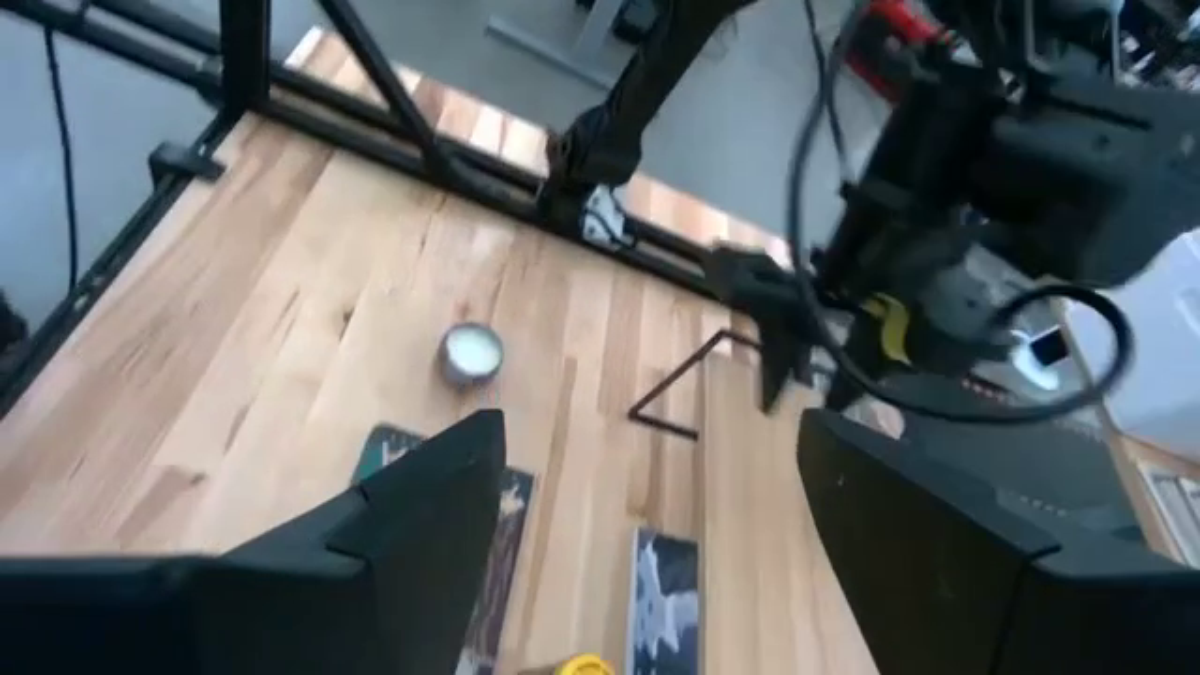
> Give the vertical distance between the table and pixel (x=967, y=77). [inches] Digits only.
17.6
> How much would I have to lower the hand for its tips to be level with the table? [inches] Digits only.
17.4
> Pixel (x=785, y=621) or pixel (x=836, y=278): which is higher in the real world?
pixel (x=836, y=278)
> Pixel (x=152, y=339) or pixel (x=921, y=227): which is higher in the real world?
pixel (x=921, y=227)
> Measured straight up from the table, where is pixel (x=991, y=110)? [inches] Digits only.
17.5
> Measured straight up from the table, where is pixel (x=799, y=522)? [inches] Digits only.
5.7
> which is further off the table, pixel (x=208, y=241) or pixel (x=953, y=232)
pixel (x=953, y=232)
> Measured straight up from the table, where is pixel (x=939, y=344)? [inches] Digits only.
14.6
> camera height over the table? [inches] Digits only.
20.8
